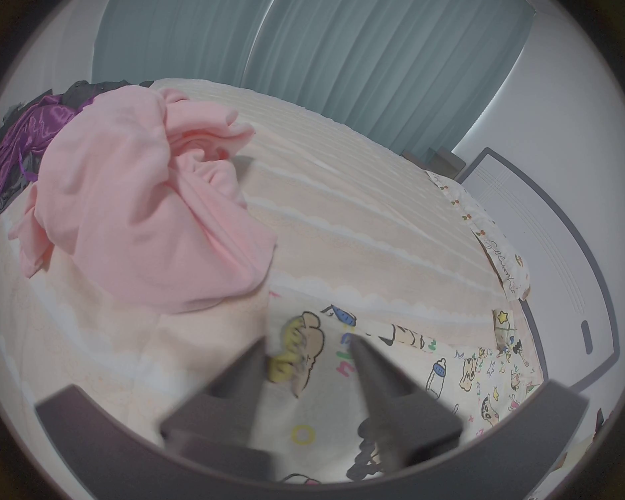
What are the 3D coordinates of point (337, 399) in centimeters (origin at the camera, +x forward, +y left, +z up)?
(7.5, -1.4, -8.1)

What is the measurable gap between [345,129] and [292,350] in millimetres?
885

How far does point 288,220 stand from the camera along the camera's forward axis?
15.6cm

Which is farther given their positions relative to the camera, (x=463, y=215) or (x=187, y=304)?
(x=463, y=215)

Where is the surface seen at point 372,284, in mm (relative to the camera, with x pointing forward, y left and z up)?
(148, -54, -31)

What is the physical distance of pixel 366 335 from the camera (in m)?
0.107

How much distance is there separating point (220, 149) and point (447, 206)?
2.612ft

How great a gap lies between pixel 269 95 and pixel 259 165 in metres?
1.165

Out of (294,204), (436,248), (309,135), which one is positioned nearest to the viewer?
(294,204)

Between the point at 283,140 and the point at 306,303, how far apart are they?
0.303 metres

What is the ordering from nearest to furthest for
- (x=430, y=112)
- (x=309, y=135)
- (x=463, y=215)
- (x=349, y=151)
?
(x=309, y=135), (x=349, y=151), (x=463, y=215), (x=430, y=112)

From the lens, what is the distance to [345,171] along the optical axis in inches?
11.88

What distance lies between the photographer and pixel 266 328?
0.291ft

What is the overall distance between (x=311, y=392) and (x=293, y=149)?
321 millimetres

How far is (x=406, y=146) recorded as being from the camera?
1.183 meters

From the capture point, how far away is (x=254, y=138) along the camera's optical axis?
0.249 metres

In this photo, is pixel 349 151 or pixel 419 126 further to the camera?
pixel 419 126

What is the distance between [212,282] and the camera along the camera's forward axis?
7.1cm

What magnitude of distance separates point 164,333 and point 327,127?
2.362 ft

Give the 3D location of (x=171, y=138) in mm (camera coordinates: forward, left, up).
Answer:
(82, 95, 75)

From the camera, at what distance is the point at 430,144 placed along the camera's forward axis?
1.146 m

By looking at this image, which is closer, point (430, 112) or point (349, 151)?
point (349, 151)

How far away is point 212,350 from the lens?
0.071m
